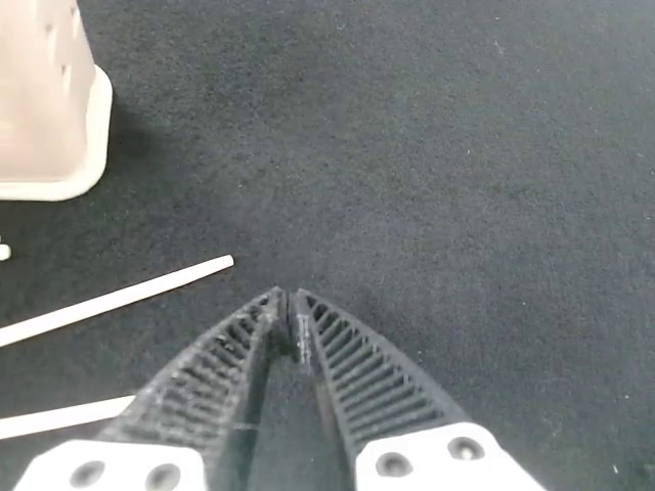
Input: Between the spot at pixel (x=609, y=190) and the spot at pixel (x=92, y=273), what's the distance (cm)?
Output: around 24.6 cm
Input: Measured from the camera, is the spot at pixel (x=92, y=273) farther than the spot at pixel (x=609, y=190)?
Output: no
Input: Pick the nearer of the spot at pixel (x=237, y=91) and the spot at pixel (x=108, y=349).
Output: the spot at pixel (x=108, y=349)
Input: Depth reading at the spot at pixel (x=491, y=144) (cm)?
Output: around 23.9 cm
Input: Report the depth value at the spot at pixel (x=542, y=67). Give it in cm.
Output: around 27.4 cm
